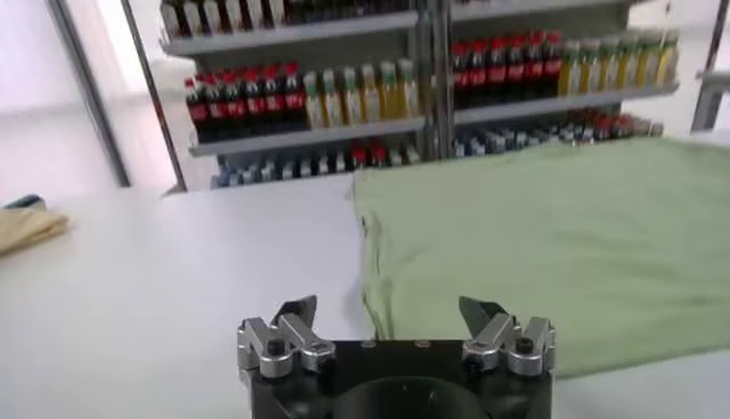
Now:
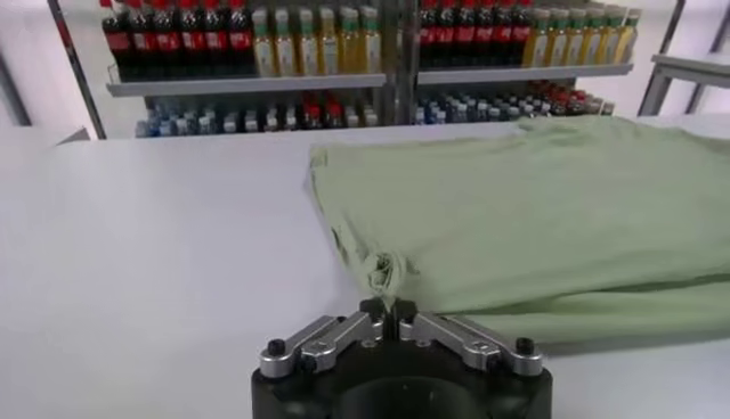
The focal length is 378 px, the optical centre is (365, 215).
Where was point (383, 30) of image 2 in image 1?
[420, 79]
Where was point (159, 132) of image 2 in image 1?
[228, 184]
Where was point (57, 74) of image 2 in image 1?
[149, 143]
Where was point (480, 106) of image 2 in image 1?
[519, 138]
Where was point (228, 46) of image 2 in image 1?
[285, 107]
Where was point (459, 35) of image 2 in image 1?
[491, 76]
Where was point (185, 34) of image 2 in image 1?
[249, 101]
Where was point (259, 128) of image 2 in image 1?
[312, 173]
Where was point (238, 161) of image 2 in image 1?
[291, 201]
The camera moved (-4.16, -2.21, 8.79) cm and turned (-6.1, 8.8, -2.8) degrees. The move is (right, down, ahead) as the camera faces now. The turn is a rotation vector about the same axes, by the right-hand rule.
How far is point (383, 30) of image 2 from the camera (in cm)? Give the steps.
Match in image 1: (420, 79)
Lens distortion: small
Corrected for the turn = (420, 79) rotated by (6.1, -8.8, 2.8) degrees = (370, 35)
Shift in x = 370 - 383 = -13 px
Pixels from centre = 370 - 365 = 5 px
Depth = (focal length * move right - pixels from centre * move ahead) / shift = (378 * (-4.16) - 5 * 8.79) / (-13) = (-1572.48 - 43.95) / (-13) = -1616.43 / (-13) = 124.3 cm
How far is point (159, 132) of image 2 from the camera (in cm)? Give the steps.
Match in image 1: (228, 184)
Lens distortion: small
Corrected for the turn = (228, 184) rotated by (6.1, -8.8, 2.8) degrees = (158, 130)
Shift in y = 130 - 132 = -2 px, too small to triangulate
Estimated depth ≈ 131.4 cm
